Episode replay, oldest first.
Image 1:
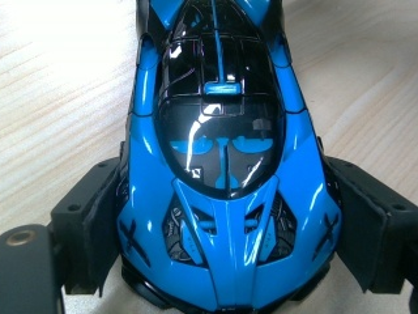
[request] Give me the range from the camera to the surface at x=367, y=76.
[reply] 5.7 in.
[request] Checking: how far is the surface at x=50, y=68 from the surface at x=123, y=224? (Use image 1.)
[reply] 4.3 in.
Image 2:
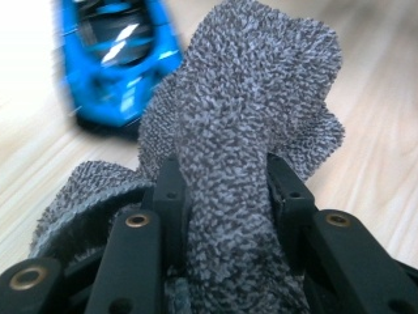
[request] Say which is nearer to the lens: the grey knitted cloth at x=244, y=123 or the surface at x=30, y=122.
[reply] The grey knitted cloth at x=244, y=123.
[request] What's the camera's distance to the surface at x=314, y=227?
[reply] 2.7 in.
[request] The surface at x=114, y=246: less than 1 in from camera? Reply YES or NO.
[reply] NO.
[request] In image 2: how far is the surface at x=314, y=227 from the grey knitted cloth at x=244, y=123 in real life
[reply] 1.4 in.
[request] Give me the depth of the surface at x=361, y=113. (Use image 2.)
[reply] 7.5 in.
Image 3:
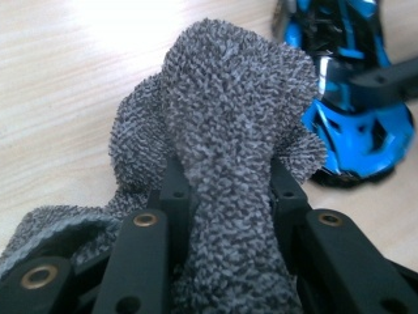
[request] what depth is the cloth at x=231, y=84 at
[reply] 3.0 in.
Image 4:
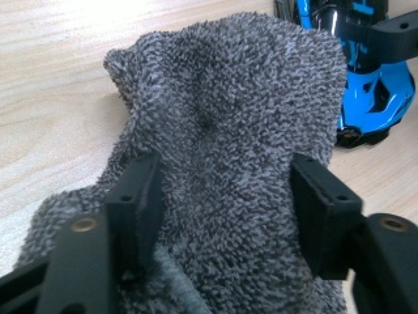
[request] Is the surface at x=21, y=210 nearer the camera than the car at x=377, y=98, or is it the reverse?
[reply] The surface at x=21, y=210.
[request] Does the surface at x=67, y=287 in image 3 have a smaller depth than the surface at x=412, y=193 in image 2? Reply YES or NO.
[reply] YES.
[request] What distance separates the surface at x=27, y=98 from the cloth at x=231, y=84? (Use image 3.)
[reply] 5.5 in.
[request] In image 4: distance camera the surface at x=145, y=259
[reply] 2.9 in.
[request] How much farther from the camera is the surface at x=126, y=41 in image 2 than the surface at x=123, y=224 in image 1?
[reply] 3.3 in.
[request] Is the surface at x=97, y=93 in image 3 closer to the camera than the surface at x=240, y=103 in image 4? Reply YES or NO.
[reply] NO.
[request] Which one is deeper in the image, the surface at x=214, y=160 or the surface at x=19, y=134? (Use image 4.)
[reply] The surface at x=19, y=134.
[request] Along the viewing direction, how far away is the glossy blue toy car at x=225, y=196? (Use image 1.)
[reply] 2.9 in.
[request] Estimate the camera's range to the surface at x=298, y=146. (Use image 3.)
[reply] 4.6 in.
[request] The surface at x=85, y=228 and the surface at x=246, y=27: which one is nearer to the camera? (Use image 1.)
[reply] The surface at x=85, y=228.
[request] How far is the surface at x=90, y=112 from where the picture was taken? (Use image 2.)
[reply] 5.5 in.
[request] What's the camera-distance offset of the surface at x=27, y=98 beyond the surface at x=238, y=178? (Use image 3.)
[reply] 3.7 in.
